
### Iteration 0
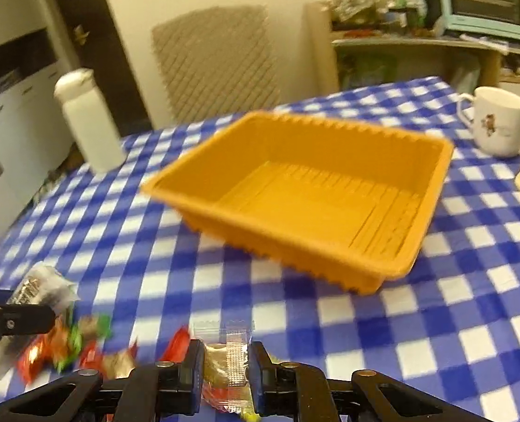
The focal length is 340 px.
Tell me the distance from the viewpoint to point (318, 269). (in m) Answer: 0.291 m

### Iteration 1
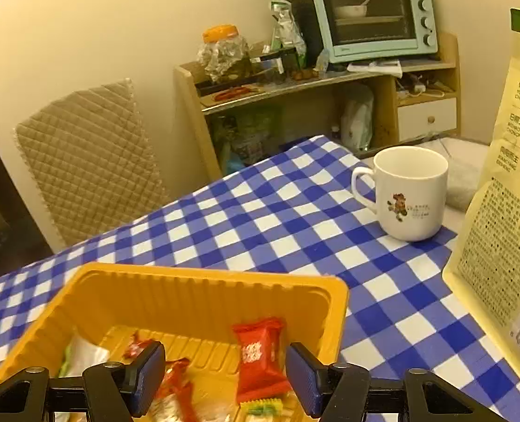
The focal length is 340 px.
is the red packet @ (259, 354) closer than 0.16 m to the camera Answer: no
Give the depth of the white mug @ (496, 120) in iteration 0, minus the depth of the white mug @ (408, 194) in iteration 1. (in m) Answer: 0.059 m

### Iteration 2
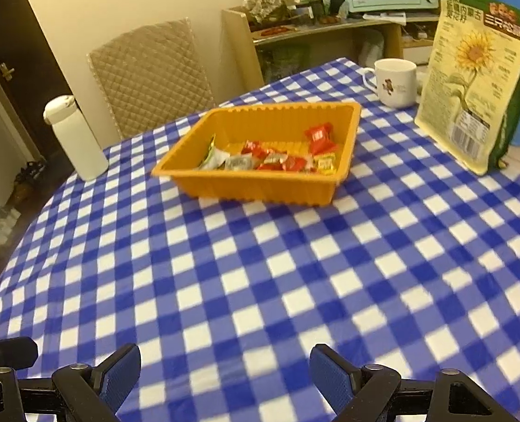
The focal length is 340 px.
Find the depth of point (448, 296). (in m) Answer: 0.310 m
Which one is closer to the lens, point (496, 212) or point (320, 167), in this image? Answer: point (496, 212)
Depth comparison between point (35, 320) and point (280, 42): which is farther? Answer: point (280, 42)
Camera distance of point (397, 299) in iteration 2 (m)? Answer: 0.324 m
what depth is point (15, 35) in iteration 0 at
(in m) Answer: 1.987 m
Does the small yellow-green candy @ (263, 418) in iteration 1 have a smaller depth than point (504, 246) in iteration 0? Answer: yes
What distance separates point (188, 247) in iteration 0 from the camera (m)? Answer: 0.365 m
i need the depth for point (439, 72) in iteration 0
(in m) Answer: 1.294 m
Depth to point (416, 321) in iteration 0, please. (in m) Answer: 0.249 m
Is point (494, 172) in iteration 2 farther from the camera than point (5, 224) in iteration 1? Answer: no
